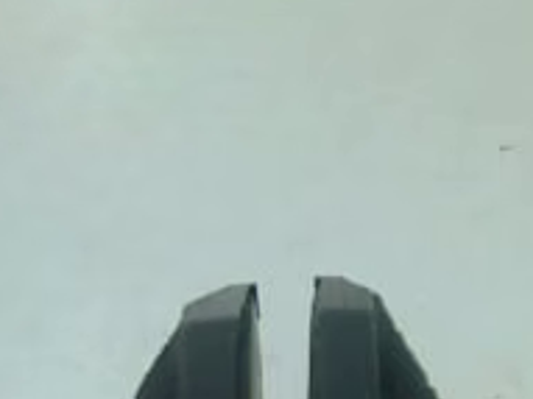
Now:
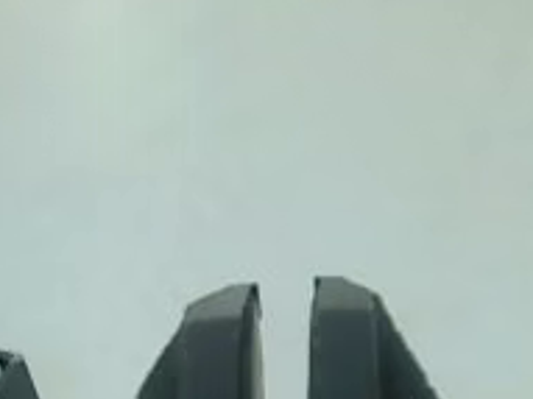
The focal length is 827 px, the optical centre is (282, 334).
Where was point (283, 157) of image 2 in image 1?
[185, 72]
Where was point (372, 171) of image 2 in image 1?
[281, 88]
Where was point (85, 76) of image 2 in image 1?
out of view
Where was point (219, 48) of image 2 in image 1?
out of view
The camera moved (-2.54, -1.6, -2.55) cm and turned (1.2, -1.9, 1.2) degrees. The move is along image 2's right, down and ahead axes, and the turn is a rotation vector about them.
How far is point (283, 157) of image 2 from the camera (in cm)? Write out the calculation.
Same point in image 1: (185, 72)
Lens distortion: small
With the camera's turn undone = (185, 72) rotated by (-1.2, 1.9, -1.2) degrees = (208, 94)
Parallax in x = 208 - 283 = -75 px
Pixels from centre = 208 - 282 = -74 px
Depth = (focal length * move right - pixels from centre * move ahead) / parallax = (827 * (-2.54) - (-74) * (-2.55)) / (-75) = (-2100.58 - 188.7) / (-75) = -2289.28 / (-75) = 30.5 cm
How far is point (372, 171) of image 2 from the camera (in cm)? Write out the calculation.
Same point in image 1: (281, 88)
Lens distortion: small
With the camera's turn undone = (281, 88) rotated by (-1.2, 1.9, -1.2) degrees = (303, 106)
Parallax in x = 303 - 372 = -69 px
Pixels from centre = 303 - 282 = 21 px
Depth = (focal length * move right - pixels from centre * move ahead) / parallax = (827 * (-2.54) - 21 * (-2.55)) / (-69) = (-2100.58 - (-53.55)) / (-69) = -2047.03 / (-69) = 29.7 cm
